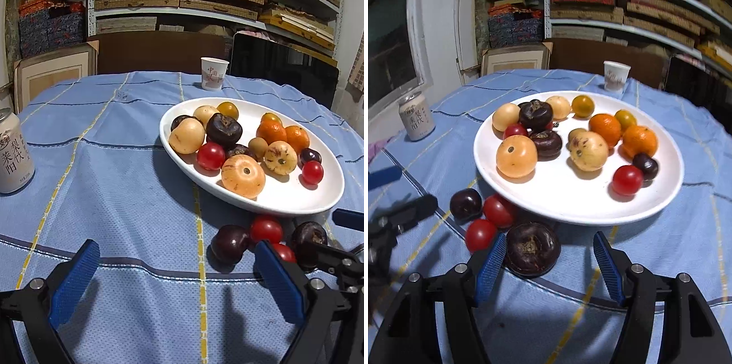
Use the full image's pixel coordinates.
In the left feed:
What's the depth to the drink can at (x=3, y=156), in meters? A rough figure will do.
0.15
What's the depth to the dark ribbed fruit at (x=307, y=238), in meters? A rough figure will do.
0.15
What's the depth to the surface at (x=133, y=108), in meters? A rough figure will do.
0.35
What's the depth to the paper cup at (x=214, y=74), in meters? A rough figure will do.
0.45
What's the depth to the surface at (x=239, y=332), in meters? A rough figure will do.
0.11
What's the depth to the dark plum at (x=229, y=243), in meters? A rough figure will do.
0.15
